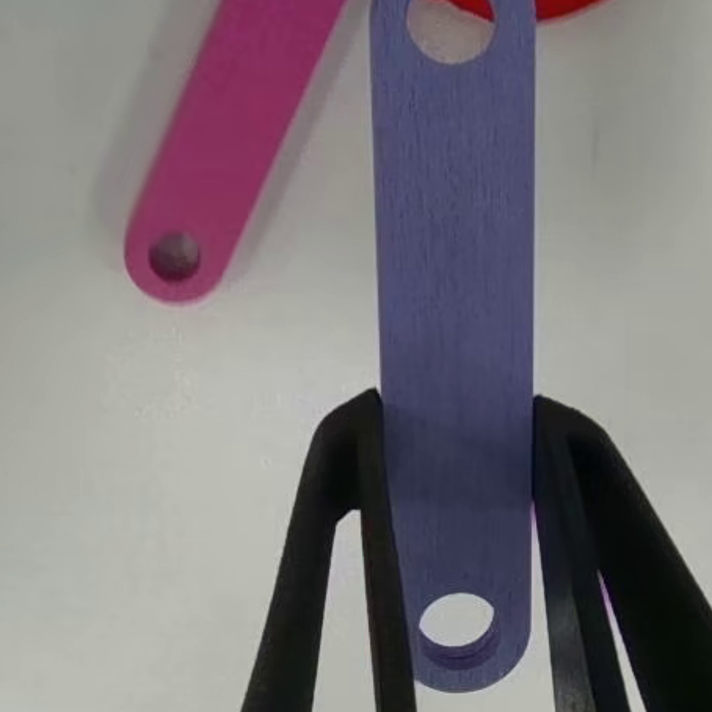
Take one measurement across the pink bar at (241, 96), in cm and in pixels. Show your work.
Real size ~ 1.8 cm
Edges: (188, 73), (293, 119)
Apparent size = sqrt((293 - 188)**2 + (119 - 73)**2) = 115 px
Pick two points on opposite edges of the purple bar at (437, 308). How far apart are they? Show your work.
Real size ~ 1.8 cm
Edges: (378, 308), (534, 308)
Apparent size = 534 - 378 = 156 px
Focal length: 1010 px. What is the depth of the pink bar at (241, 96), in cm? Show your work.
Distance from the camera = focal length * real size / apparent size = 1010 * 1.8 / 115 = 15.8 cm
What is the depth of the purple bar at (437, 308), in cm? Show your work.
Distance from the camera = focal length * real size / apparent size = 1010 * 1.8 / 156 = 11.7 cm
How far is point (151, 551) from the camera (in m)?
0.208
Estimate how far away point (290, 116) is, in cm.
17.1
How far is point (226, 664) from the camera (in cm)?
22.4
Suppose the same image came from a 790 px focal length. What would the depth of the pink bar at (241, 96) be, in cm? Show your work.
Distance from the camera = focal length * real size / apparent size = 790 * 1.8 / 115 = 12.4 cm
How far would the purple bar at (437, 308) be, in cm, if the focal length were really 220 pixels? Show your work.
Distance from the camera = focal length * real size / apparent size = 220 * 1.8 / 156 = 2.5 cm
